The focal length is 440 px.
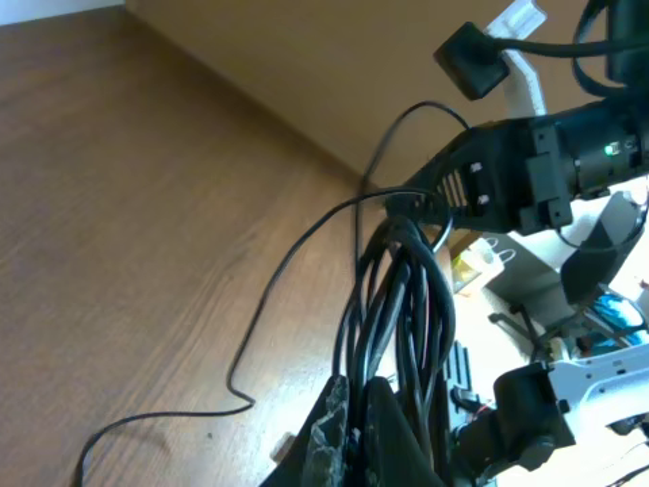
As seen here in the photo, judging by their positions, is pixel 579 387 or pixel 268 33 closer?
pixel 579 387

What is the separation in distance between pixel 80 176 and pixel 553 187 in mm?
491

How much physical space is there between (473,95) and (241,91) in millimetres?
701

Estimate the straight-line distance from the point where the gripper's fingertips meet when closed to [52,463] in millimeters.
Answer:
329

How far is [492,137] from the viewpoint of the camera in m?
0.259

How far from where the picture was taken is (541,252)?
9.092 feet

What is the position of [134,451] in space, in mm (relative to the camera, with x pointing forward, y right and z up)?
(358, -149, -164)

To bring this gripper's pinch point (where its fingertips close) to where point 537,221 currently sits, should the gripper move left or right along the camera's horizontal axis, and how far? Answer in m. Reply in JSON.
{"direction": "right", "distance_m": 0.120}

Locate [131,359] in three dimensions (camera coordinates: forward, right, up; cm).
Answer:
(40.7, -17.1, -10.3)

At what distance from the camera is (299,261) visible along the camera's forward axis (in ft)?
2.067

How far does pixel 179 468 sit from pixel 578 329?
291.1 cm

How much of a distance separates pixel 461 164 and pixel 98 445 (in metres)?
0.338

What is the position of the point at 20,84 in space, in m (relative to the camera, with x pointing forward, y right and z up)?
(0.564, -0.366, 0.193)

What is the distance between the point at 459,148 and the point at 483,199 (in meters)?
0.036

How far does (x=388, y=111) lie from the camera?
0.857 metres

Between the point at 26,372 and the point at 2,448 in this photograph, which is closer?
the point at 2,448

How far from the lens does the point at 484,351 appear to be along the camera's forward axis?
8.125 ft

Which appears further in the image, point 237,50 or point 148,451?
point 237,50

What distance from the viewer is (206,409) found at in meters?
0.413

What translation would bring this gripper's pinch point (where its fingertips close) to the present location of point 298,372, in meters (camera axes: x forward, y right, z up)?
(0.404, -0.036, -0.111)

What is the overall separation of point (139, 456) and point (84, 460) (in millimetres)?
38

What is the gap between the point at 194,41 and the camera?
0.865 meters

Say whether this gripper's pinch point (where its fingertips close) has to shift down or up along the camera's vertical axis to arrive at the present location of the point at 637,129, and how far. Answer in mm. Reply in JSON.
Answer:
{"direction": "up", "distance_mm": 104}

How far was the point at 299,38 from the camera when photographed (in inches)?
32.26

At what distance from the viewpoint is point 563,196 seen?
24.1cm

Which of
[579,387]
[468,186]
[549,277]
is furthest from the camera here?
[549,277]

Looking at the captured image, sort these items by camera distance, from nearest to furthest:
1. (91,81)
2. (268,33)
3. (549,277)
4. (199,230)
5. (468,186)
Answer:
(468,186) < (199,230) < (91,81) < (268,33) < (549,277)
